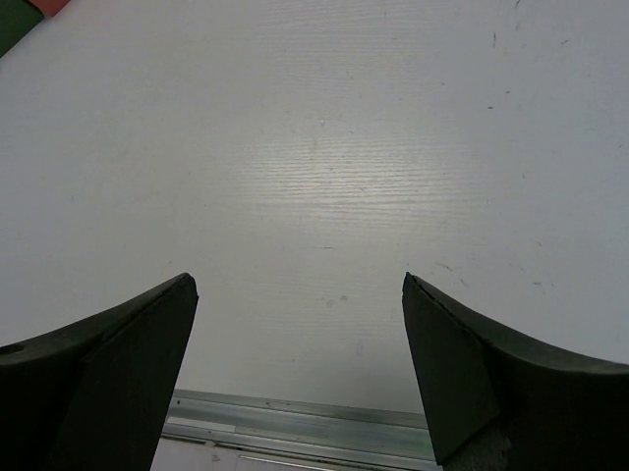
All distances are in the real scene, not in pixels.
1. Could you work out the distance between point x=20, y=160 and point x=27, y=216?
The distance of point x=20, y=160 from point x=27, y=216 is about 6.9cm.
2. Could you work out the distance between point x=232, y=133 and point x=465, y=397?
The distance of point x=232, y=133 from point x=465, y=397 is about 37.7cm.
3. Could you work out the distance between point x=12, y=121 and point x=360, y=291?
The distance of point x=12, y=121 from point x=360, y=291 is about 46.0cm.
4. How far back from the lens is point x=20, y=160?
The photo places point x=20, y=160 at a depth of 45.3cm.
